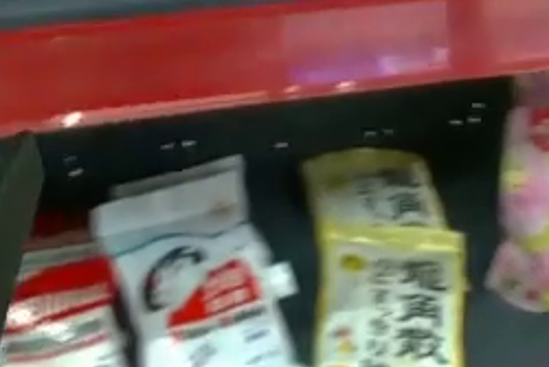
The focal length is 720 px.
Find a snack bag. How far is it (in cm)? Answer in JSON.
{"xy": [389, 337], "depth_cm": 62.6}
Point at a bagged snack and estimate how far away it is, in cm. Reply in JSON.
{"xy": [178, 238], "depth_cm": 66.5}
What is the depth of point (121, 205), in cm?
66.8
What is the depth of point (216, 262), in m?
0.652
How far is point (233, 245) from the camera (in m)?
0.663
